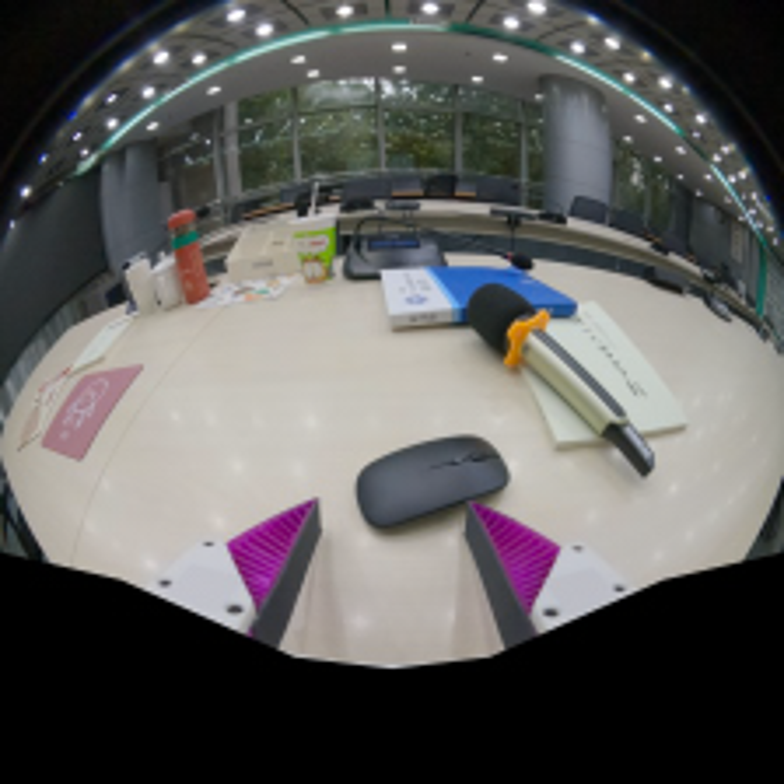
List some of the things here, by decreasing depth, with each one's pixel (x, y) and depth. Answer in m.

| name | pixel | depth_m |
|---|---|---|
| black conference device | [355, 204] | 1.521 |
| black conference device | [516, 215] | 1.405 |
| black conference device | [369, 257] | 0.568 |
| red bottle | [194, 281] | 0.545 |
| white bottle | [166, 281] | 0.525 |
| microphone | [519, 260] | 0.497 |
| blue and white box | [439, 295] | 0.424 |
| cream paper notebook | [589, 337] | 0.360 |
| microphone | [498, 313] | 0.302 |
| black computer mouse | [414, 481] | 0.199 |

